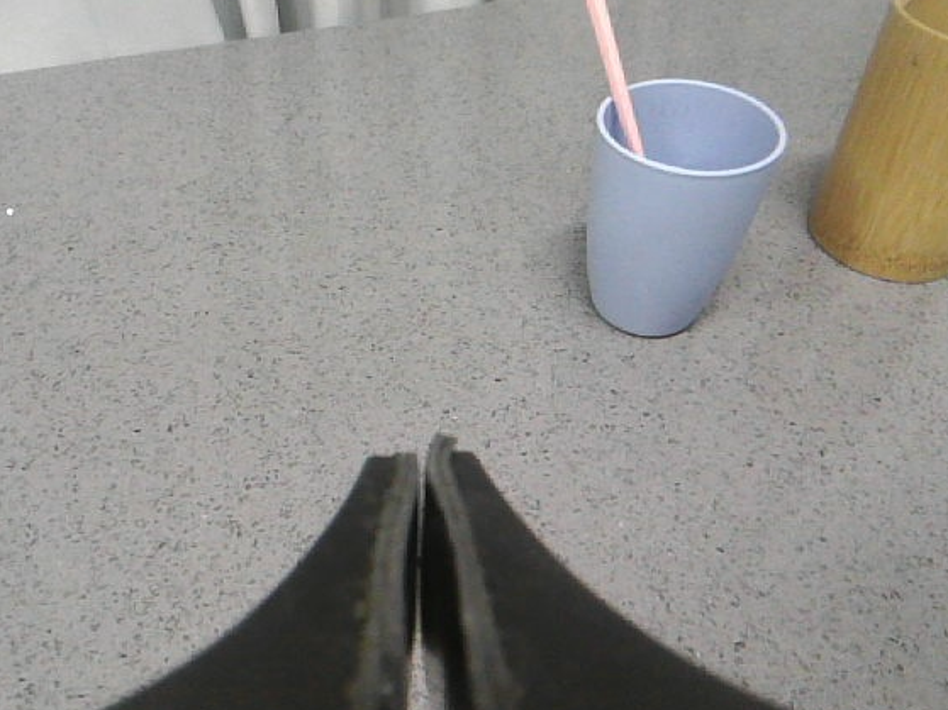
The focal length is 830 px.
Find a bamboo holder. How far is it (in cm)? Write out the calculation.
Position in the image: (886, 212)
Endpoints: (884, 22), (884, 278)
Apparent span = 278 - 22 = 256 px
Actual span ≈ 12.8 cm
Depth = focal length * actual span / apparent span = 830 * 12.8 / 256 = 41.5 cm
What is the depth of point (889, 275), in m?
0.437
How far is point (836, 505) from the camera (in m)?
0.341
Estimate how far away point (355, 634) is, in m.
0.072
